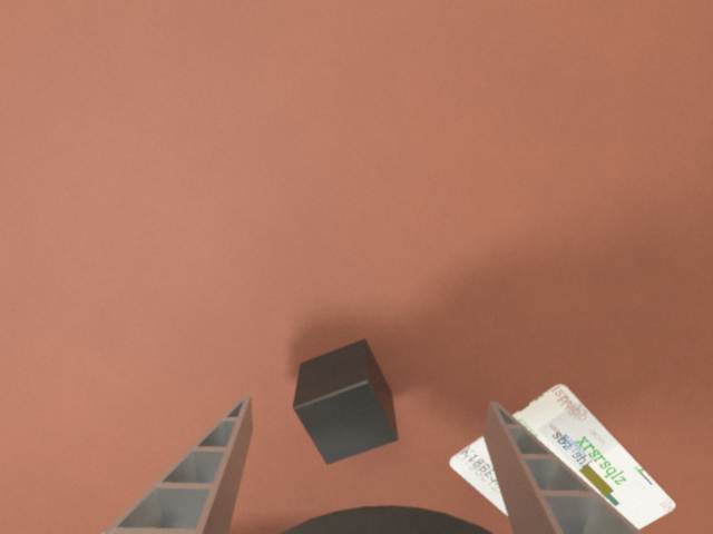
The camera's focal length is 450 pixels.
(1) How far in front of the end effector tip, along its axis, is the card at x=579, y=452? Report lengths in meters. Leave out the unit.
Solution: 0.021
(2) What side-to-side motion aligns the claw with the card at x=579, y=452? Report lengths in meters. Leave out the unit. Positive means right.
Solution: +0.083
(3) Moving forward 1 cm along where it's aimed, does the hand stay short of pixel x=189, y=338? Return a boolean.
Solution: true
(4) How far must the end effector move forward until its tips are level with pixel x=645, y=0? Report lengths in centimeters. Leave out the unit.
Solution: 2.7
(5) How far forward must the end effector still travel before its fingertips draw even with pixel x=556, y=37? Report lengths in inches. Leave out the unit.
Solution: 1.0
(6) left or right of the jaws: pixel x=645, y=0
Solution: right
